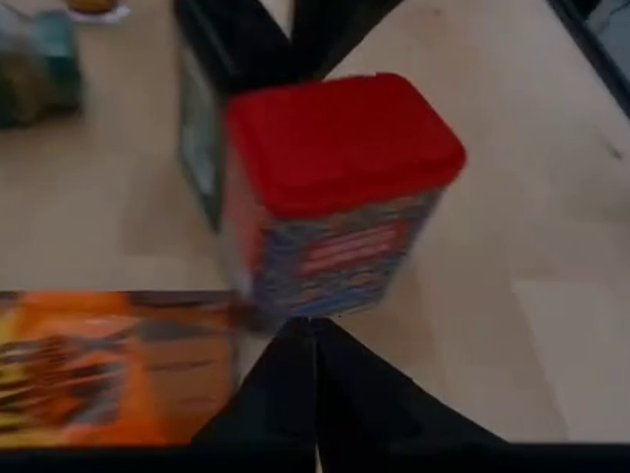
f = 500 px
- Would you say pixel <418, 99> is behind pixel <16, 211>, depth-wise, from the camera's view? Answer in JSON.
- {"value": false}
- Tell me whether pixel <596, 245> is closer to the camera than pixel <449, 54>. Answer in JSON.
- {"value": true}
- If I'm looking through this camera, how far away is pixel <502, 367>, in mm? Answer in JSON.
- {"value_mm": 202}
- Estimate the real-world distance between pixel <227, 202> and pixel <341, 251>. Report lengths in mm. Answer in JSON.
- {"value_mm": 43}
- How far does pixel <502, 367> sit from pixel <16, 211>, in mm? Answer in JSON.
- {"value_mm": 212}
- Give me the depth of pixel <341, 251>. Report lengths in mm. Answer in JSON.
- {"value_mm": 160}
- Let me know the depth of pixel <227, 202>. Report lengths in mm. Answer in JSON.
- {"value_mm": 171}
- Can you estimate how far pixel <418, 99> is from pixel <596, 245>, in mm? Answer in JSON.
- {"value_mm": 146}
